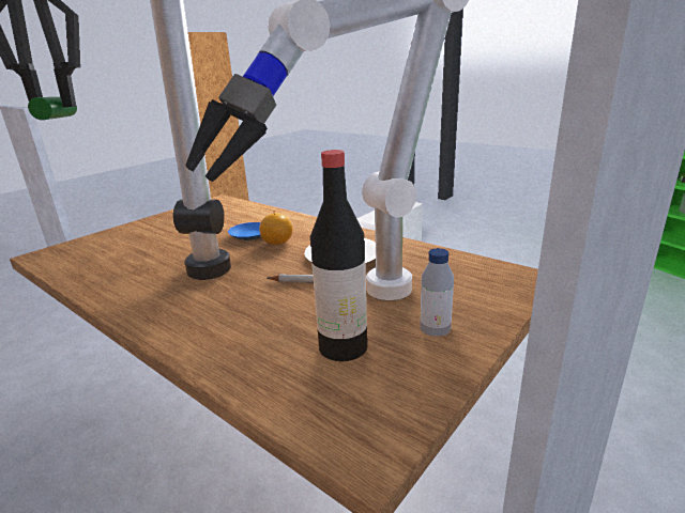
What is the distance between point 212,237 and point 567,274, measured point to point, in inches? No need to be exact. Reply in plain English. Between point 212,237 and point 567,274, the distance is 31 inches.
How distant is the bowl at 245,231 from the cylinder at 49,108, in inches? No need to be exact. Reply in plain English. A straight line from the cylinder at 49,108 to the bowl at 245,231 would be 27 inches long.
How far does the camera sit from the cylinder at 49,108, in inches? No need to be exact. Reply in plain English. The cylinder at 49,108 sits 20 inches from the camera.
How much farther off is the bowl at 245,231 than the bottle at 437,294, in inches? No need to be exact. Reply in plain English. Relative to the camera, the bowl at 245,231 is deeper than the bottle at 437,294 by 19 inches.
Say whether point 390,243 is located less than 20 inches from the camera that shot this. Nope
